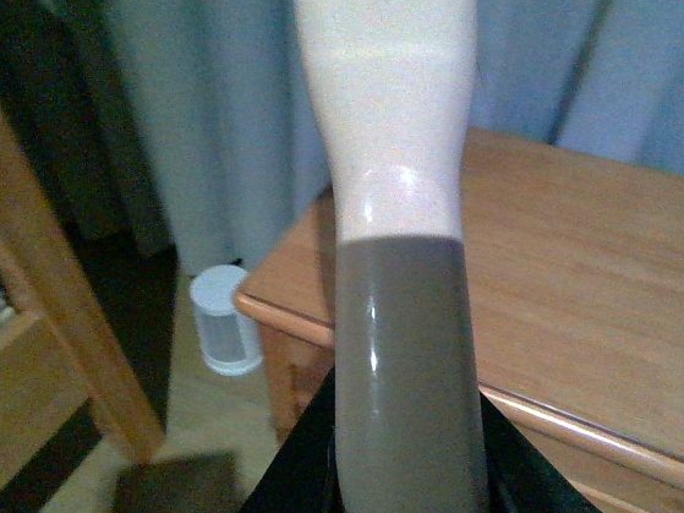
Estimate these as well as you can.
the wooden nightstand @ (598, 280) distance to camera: 16.9 in
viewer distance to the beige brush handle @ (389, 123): 3.4 in
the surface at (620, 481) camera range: 13.5 in
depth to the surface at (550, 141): 25.1 in
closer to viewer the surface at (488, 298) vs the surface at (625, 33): the surface at (488, 298)
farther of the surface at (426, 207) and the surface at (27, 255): the surface at (27, 255)
